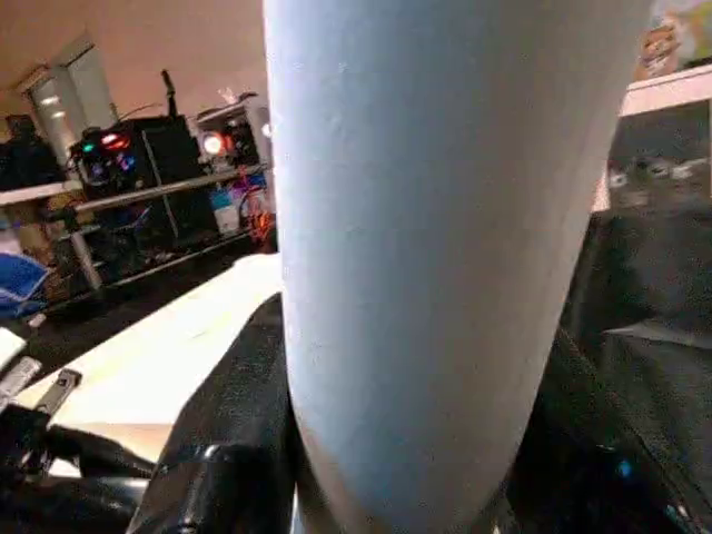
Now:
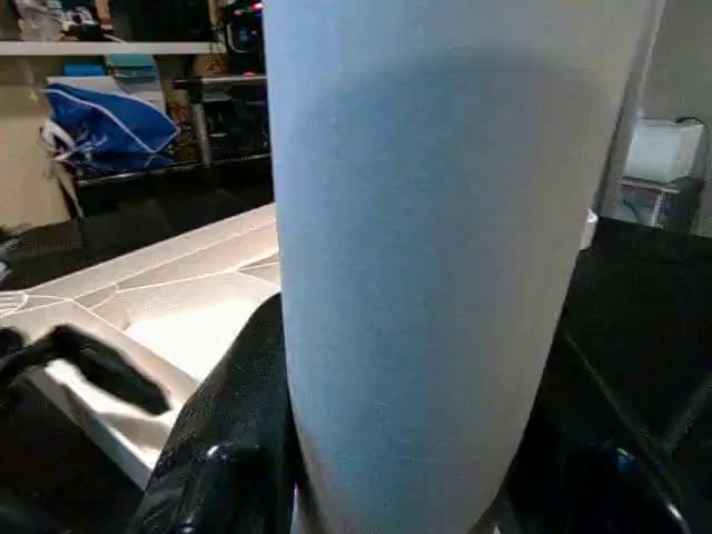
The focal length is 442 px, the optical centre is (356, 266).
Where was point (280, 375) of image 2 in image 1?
on the gripper
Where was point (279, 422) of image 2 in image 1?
on the gripper
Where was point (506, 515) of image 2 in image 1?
on the gripper
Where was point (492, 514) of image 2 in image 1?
on the gripper
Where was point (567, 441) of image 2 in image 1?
on the gripper
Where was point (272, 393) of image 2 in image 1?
on the gripper
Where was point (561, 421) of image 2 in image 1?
on the gripper
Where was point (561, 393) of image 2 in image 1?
on the gripper
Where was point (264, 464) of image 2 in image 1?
on the gripper
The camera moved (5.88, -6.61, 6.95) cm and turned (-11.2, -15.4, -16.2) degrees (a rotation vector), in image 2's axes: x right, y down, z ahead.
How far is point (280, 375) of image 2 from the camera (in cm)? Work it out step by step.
Match in image 1: it moves with the camera, so can't triangulate
Depth by eye ≈ 7.5 cm
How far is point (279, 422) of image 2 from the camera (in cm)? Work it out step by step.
Match in image 1: it moves with the camera, so can't triangulate
Depth by eye ≈ 6.8 cm
